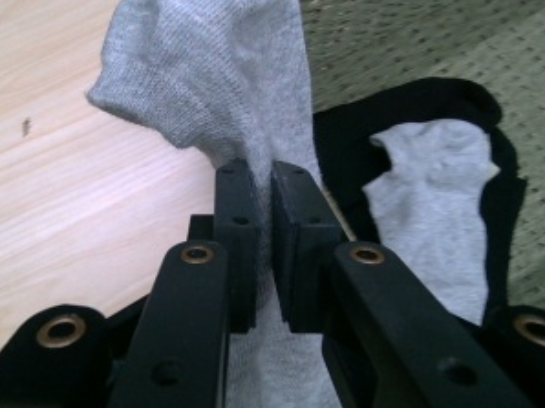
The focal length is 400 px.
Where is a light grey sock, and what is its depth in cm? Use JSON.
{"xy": [425, 194], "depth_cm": 25.5}
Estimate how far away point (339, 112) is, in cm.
30.0
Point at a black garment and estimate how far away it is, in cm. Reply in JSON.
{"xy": [432, 99], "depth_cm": 29.5}
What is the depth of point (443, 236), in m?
0.250
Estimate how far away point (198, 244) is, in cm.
7.9
